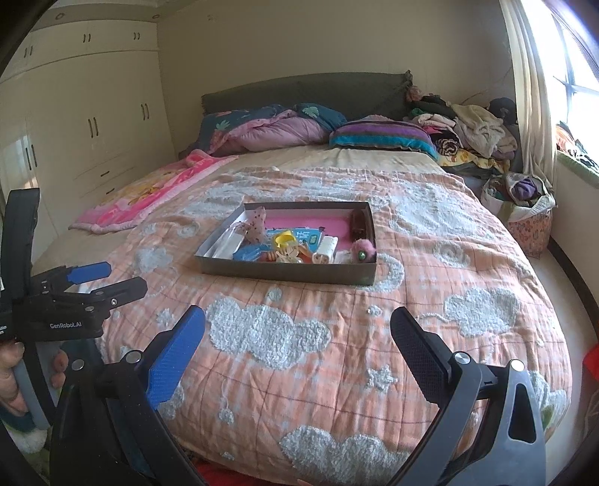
The pink fuzzy ball wider than 0.09 metres?
Options: Yes | No
-> No
Hey, the place where the pink fuzzy ball @ 362,248 is: how would the shallow dark box @ 341,274 have to move to get there, in the camera's left/right, up/down and forward/back?
Options: 0.032 metres right, 0.036 metres down, 0.004 metres forward | 0.032 metres right, 0.036 metres up, 0.004 metres forward | 0.032 metres left, 0.036 metres up, 0.004 metres forward | 0.032 metres left, 0.036 metres down, 0.004 metres forward
-> 0.032 metres right, 0.036 metres up, 0.004 metres forward
